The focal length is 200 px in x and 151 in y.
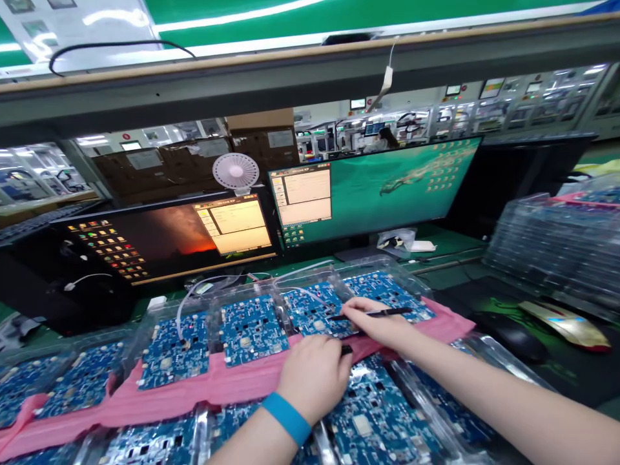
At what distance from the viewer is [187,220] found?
443mm

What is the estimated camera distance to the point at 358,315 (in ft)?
0.984

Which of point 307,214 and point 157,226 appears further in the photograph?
point 307,214

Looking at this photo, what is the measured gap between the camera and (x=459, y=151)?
570mm

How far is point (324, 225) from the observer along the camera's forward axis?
1.964 ft

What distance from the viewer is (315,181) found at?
49.5 cm

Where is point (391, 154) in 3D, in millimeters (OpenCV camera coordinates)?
(186, -242, 519)

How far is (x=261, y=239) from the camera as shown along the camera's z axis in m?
0.554

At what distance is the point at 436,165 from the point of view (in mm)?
582

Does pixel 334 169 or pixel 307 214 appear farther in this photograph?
pixel 307 214

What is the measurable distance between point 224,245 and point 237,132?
22.98 inches

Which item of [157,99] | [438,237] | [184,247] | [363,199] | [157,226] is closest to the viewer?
[157,99]

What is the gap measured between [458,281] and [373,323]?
0.442 m

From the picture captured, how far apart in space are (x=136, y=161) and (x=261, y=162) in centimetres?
46.2

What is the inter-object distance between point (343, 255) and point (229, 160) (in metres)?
0.499

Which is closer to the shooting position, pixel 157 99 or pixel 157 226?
pixel 157 99

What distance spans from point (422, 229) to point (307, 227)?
54.3cm

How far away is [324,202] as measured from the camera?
54.4cm

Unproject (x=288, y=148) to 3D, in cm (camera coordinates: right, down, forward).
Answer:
(-9.1, -45.1, 82.7)

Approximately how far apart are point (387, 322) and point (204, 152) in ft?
2.766

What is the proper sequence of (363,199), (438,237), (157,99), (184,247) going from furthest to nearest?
(438,237) > (363,199) > (184,247) > (157,99)

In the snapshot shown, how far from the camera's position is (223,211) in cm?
46.0

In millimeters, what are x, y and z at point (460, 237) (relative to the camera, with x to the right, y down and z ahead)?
(518, 23, 814)
